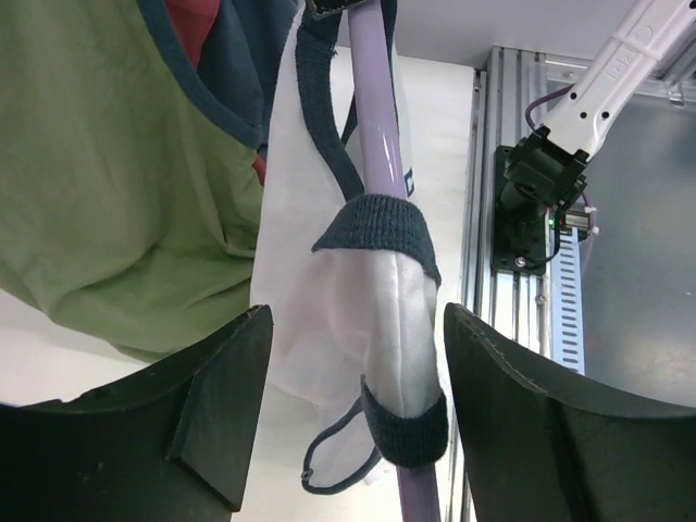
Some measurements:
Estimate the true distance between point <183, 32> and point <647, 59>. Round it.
41 cm.
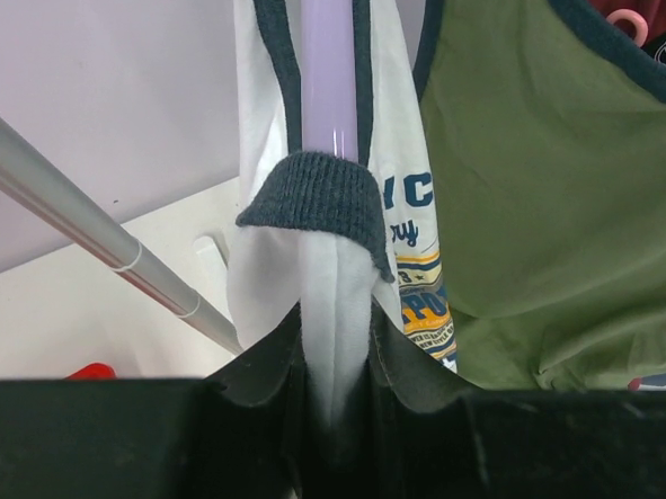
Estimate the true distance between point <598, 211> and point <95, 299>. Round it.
62 cm.
